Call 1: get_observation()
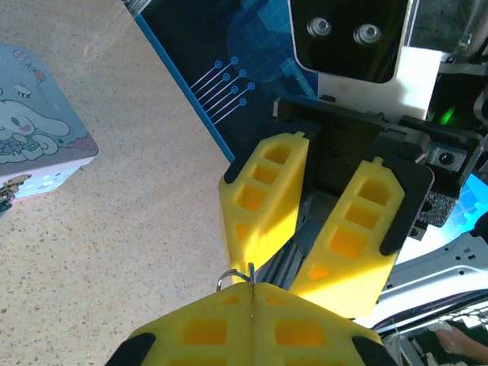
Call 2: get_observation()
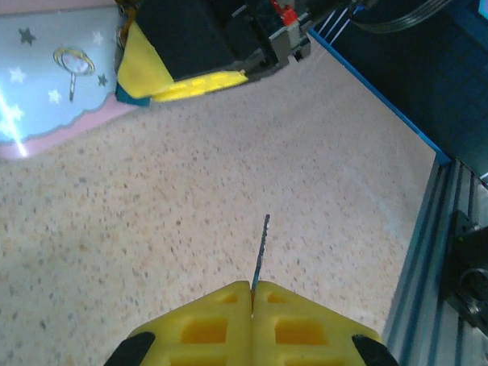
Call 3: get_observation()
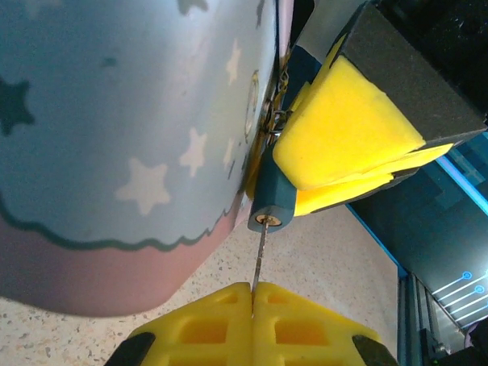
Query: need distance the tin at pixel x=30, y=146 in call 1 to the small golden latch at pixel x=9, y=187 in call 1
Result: My estimate is 1.5 inches.
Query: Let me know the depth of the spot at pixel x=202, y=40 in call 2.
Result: About 5.9 inches from the camera.
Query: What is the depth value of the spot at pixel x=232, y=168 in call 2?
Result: It's 12.0 inches away.
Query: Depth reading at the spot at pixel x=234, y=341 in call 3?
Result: 2.4 inches from the camera.
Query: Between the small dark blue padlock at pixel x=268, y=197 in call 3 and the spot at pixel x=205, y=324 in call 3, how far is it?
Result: Somewhere around 1.5 inches.
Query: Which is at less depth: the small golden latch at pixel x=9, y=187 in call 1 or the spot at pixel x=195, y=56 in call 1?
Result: The small golden latch at pixel x=9, y=187 in call 1 sits closer.
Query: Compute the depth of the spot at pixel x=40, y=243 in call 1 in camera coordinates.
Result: 11.9 inches.
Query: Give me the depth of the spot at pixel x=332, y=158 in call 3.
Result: I'd estimate 3.6 inches.
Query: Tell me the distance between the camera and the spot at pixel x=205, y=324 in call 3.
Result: Looks like 2.8 inches.
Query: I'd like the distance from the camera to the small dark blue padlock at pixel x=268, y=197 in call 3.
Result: The small dark blue padlock at pixel x=268, y=197 in call 3 sits about 3.6 inches away.
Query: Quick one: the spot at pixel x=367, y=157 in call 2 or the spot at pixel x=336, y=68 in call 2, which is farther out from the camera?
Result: The spot at pixel x=336, y=68 in call 2 is farther.
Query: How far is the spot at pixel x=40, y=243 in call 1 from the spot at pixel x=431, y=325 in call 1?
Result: It comes to 30.8 inches.
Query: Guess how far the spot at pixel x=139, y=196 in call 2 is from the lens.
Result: Somewhere near 9.4 inches.
